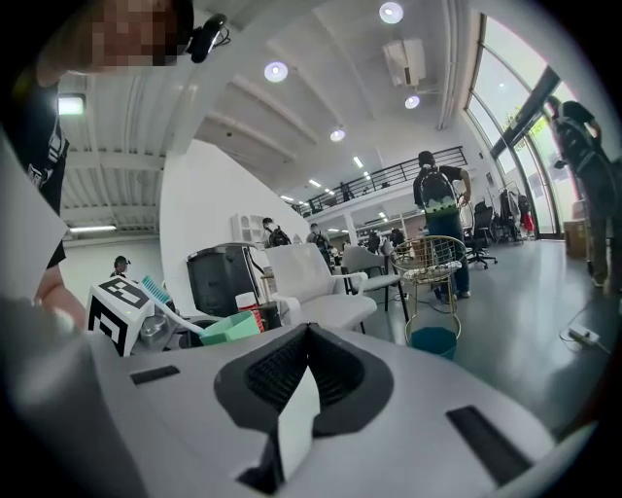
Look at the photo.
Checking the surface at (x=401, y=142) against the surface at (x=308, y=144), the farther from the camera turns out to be the surface at (x=308, y=144).
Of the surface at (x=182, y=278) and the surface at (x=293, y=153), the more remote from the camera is the surface at (x=293, y=153).
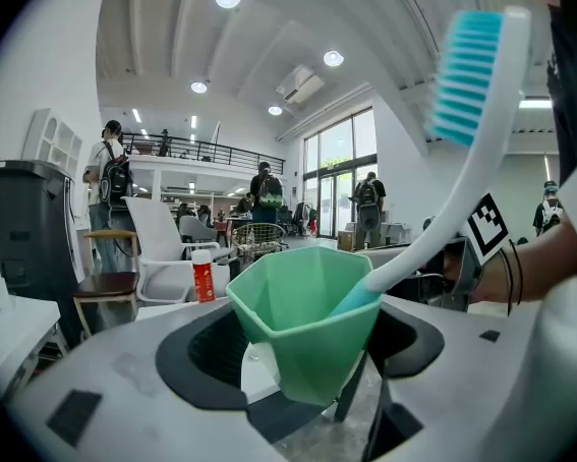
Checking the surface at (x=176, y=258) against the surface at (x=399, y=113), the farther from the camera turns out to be the surface at (x=399, y=113).
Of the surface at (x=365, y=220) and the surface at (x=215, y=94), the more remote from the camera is the surface at (x=215, y=94).
